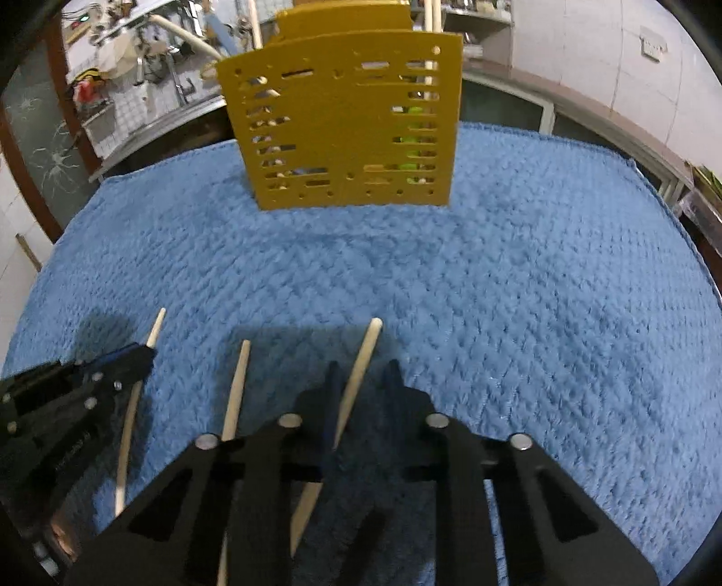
[INFO] farthest of point (297, 514) and point (191, 359): point (191, 359)
[INFO] farthest of point (344, 477) and point (501, 359): point (501, 359)
[INFO] farthest of point (297, 188) and point (462, 343): point (297, 188)
[INFO] point (283, 85) observed depth: 12.7 centimetres
[INFO] line length point (297, 514) to point (462, 343): 11.2 centimetres
